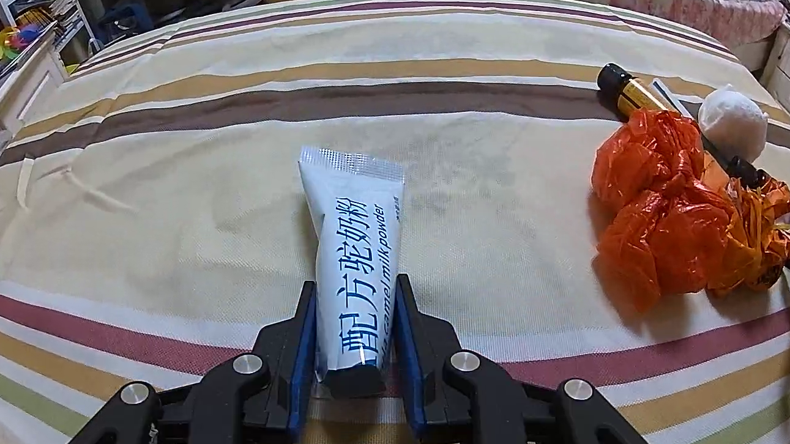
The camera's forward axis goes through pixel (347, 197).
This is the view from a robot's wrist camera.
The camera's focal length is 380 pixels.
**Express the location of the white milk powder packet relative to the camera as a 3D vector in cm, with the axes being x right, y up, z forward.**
(0.0, -1.5, 10.2)

